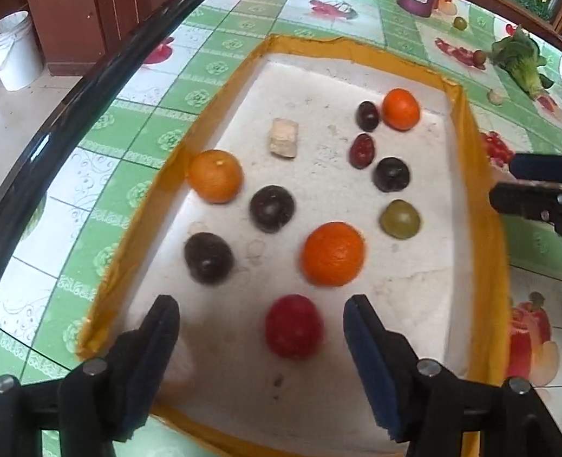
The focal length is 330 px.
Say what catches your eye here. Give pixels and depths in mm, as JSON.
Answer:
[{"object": "tray", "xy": [490, 274], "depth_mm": 160}]

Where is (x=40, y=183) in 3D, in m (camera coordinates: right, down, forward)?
(-0.166, -0.030, 0.186)

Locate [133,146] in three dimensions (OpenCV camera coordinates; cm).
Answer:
(-10.6, -5.9, 21.8)

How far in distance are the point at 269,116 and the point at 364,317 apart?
0.188 meters

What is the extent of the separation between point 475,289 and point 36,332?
0.255 metres

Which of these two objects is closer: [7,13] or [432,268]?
[432,268]

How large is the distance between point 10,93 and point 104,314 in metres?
1.937

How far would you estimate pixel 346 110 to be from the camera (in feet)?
0.870

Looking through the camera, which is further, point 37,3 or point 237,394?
point 37,3

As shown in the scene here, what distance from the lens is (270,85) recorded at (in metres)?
0.268

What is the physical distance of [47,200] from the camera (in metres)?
0.184

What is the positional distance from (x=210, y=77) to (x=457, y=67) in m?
0.319

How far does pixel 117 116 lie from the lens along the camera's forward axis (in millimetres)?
230

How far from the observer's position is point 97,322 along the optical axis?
4.94 inches

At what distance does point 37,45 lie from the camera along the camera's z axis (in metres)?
1.195

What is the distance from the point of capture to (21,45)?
42.62 inches

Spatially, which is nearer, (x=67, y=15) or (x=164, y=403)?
(x=164, y=403)

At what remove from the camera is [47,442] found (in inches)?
4.60
